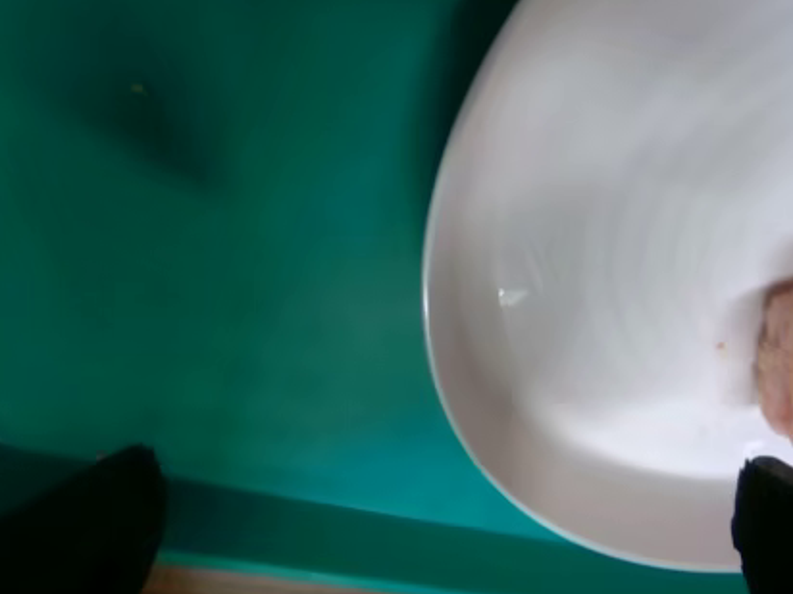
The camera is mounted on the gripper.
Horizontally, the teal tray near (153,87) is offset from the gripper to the left.
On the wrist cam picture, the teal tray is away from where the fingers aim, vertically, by 50 mm up.
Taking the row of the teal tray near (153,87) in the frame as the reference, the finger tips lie below it.
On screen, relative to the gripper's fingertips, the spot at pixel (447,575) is lower.
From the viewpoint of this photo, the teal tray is 115 mm away.
